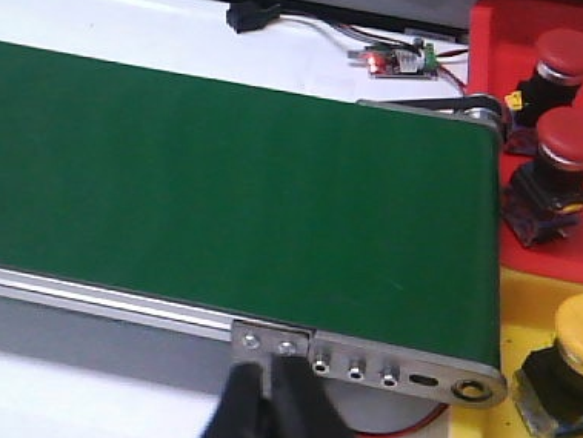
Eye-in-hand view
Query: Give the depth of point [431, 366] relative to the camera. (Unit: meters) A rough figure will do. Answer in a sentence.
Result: The camera sees point [431, 366] at a depth of 0.31 meters.
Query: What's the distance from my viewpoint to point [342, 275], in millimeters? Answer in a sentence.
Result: The z-distance from the camera to point [342, 275] is 332 millimeters.
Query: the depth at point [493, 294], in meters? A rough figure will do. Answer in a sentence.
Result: Seen from the camera, point [493, 294] lies at a depth of 0.33 meters.
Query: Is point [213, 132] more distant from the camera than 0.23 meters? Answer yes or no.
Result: Yes.
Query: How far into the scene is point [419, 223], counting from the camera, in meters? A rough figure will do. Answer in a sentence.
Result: Point [419, 223] is at a depth of 0.35 meters.
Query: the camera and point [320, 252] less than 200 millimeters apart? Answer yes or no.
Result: No.
